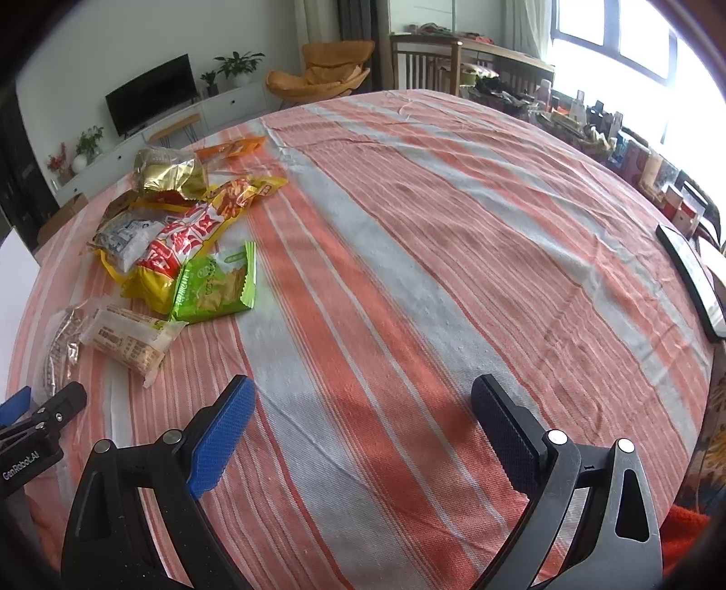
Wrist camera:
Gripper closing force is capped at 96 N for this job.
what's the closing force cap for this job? The closing force is capped at 96 N.
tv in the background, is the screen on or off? Looks off, screen is dark
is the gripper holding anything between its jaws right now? No, nothing held
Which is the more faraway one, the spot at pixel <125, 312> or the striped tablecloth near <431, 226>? It's the striped tablecloth near <431, 226>.
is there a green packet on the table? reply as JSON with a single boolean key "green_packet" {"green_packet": true}
